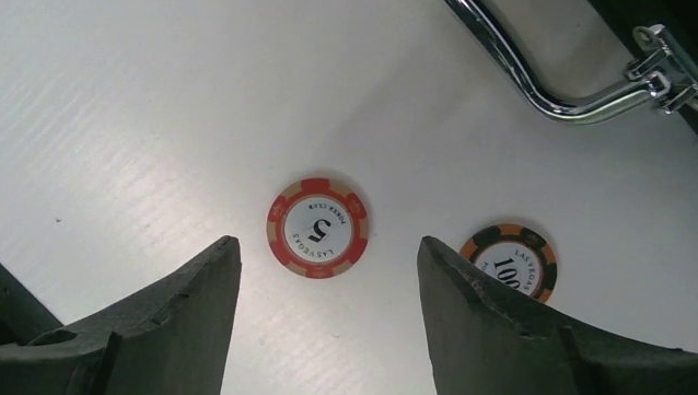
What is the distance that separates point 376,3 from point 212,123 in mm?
75

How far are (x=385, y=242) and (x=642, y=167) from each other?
0.335 ft

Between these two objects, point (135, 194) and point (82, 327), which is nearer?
point (82, 327)

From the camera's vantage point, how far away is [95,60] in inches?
6.84

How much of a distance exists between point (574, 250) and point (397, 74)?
98 millimetres

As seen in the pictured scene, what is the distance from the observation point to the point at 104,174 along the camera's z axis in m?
0.181

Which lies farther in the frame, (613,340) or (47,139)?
(47,139)

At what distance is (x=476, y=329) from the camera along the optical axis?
0.092m

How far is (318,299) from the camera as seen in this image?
19.1 cm

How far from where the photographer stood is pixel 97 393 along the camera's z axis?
5.7cm

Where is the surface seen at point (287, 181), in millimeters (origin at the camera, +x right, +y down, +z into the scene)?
(-24, -6, 182)

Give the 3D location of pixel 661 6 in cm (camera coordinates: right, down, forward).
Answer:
(9.1, -5.6, 13.8)

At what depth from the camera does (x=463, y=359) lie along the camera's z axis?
101mm

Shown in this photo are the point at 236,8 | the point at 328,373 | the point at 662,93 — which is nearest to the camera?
the point at 662,93

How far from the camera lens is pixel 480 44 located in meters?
0.172

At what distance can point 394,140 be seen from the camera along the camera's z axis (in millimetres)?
180

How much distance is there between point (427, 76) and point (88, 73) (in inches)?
5.05

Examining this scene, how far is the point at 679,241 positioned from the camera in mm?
188

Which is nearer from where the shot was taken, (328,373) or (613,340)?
(613,340)

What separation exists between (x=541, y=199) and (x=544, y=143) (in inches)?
0.85

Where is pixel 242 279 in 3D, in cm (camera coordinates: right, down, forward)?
(-4.3, 3.3, 18.9)

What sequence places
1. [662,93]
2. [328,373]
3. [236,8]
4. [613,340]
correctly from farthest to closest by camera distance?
[328,373]
[236,8]
[662,93]
[613,340]

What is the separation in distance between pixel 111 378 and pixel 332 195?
128 millimetres
